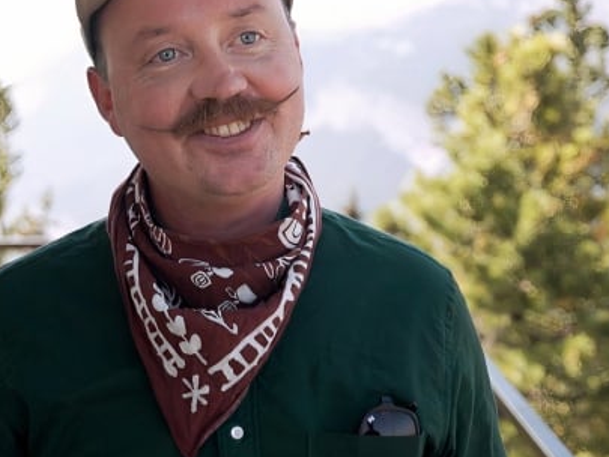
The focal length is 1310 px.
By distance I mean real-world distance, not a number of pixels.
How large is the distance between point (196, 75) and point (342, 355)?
290 millimetres

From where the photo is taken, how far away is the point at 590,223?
13870 mm

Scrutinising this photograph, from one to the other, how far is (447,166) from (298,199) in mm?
13344

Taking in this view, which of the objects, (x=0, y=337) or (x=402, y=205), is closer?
(x=0, y=337)

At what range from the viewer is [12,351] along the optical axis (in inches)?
47.4

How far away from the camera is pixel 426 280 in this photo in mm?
1264

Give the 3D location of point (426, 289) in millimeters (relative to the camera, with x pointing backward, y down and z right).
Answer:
(-1256, 58, 117)

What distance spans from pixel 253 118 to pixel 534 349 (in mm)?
10887

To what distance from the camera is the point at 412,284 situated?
1.25 m

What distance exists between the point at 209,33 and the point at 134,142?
5.0 inches

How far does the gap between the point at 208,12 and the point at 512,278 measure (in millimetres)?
11052

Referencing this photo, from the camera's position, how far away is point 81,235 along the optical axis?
1.32 metres

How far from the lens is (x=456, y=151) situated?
1382 cm

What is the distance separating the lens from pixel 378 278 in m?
1.26

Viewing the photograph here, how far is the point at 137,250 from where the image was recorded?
123 cm

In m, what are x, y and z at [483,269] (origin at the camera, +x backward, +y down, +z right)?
(-11.88, 0.37, 1.62)

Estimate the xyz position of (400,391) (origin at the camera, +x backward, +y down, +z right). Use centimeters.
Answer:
(-121, 15, 9)

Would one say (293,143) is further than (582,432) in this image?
No

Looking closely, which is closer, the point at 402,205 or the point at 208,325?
the point at 208,325

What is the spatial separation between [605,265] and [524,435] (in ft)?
35.3

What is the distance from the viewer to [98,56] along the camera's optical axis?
1.27 m
